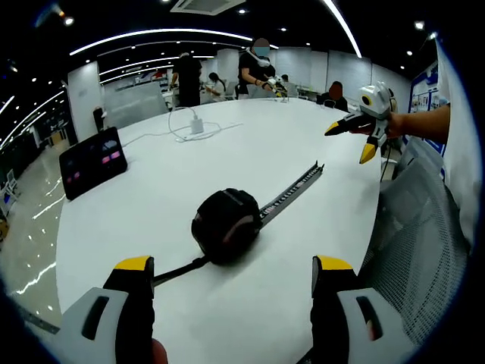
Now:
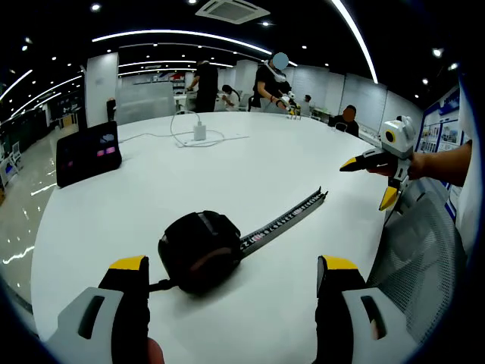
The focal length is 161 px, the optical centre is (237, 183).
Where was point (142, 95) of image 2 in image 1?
[131, 98]
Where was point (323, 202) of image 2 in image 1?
[321, 174]
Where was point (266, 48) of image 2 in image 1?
[245, 35]
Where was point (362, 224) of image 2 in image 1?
[359, 191]
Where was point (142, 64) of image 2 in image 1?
[123, 68]
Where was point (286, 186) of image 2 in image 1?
[285, 164]
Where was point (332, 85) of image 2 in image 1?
[315, 63]
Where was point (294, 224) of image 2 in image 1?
[299, 195]
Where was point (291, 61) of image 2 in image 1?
[272, 45]
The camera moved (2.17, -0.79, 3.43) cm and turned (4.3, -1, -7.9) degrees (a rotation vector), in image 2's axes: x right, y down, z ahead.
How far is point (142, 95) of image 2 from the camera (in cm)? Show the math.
In image 1: (131, 98)
Lens distortion: too large to triangulate
Depth: about 87.6 cm
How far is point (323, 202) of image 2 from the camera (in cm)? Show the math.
In image 1: (321, 174)
Lens distortion: too large to triangulate
Depth: about 32.6 cm
